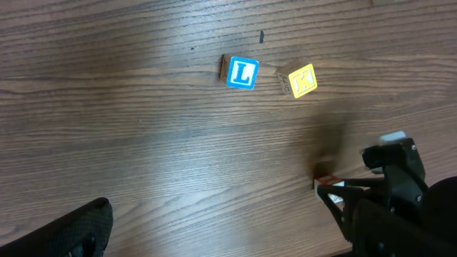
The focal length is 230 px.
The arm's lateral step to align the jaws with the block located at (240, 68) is 1.1 centimeters right.
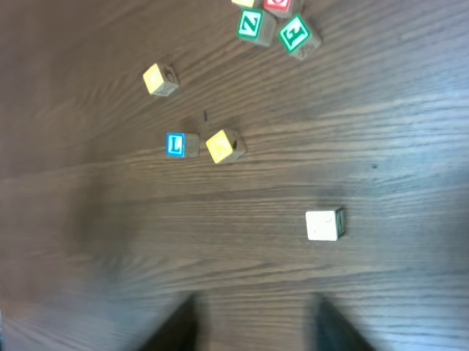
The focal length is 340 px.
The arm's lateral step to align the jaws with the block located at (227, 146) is 3.5 centimeters left.
